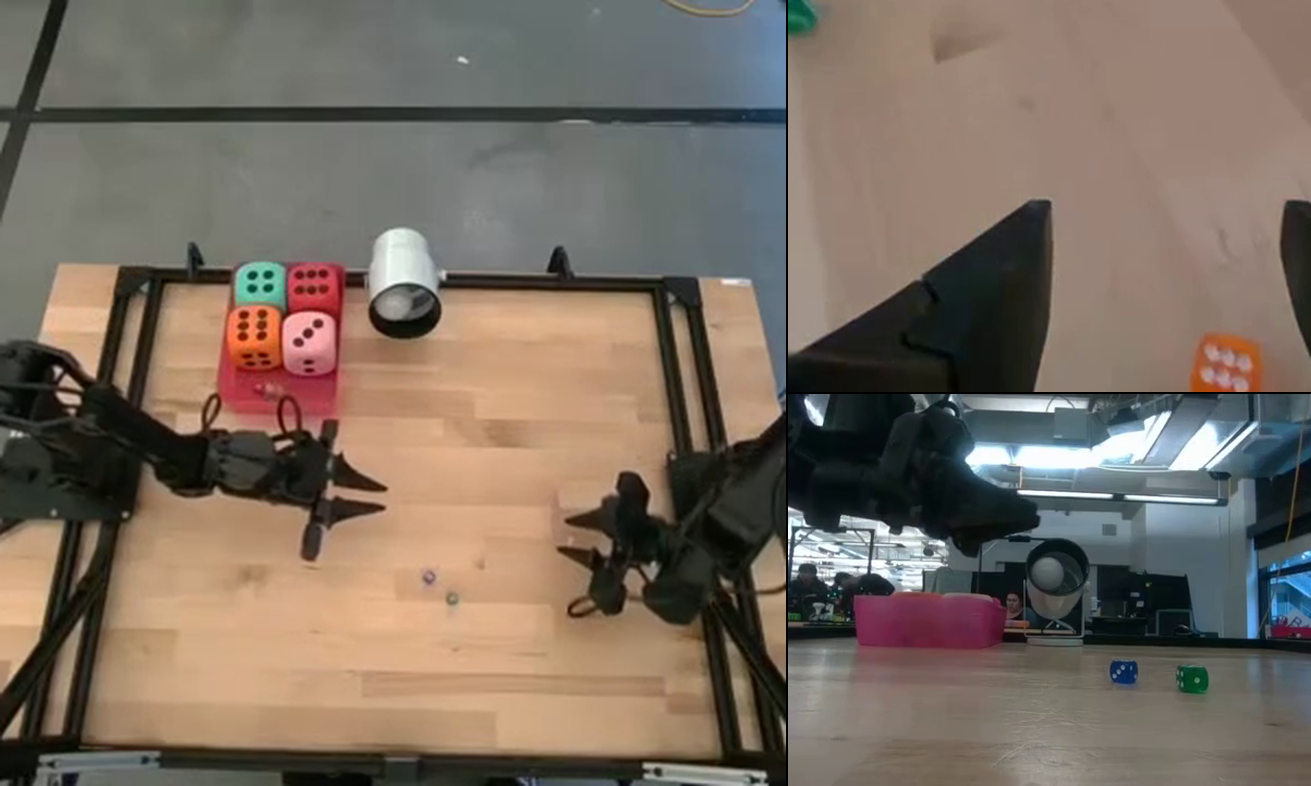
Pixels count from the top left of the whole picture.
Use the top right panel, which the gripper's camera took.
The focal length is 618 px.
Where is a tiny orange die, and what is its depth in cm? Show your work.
Location: (1226, 371)
Opposite edges: (1191, 367), (1262, 379)
Apparent span = √((1262 − 1191)² + (379 − 367)²) = 72 px
True span ≈ 1.6 cm
Distance from the camera = focal length × true span / apparent span = 618 × 1.6 / 72 = 13.7 cm
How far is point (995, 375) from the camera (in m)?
0.072
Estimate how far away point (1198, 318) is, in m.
0.151
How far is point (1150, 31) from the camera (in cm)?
19.9
